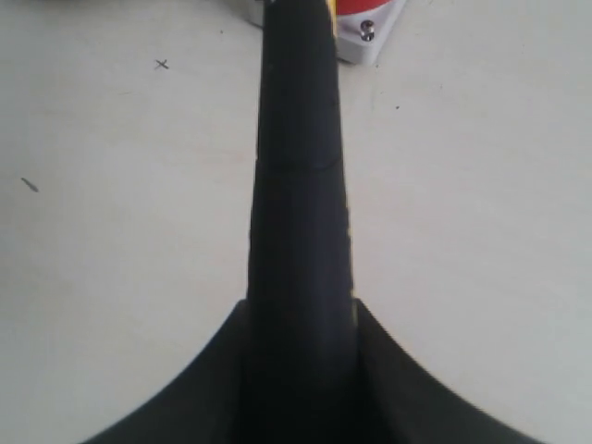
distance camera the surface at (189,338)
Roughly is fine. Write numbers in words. twenty-five centimetres
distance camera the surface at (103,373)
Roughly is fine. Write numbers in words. twenty-five centimetres
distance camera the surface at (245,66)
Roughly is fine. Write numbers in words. twenty-nine centimetres
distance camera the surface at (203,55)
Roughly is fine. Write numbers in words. twenty-nine centimetres
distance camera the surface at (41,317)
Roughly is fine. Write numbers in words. twenty-five centimetres
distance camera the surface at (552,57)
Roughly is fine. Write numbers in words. twenty-eight centimetres
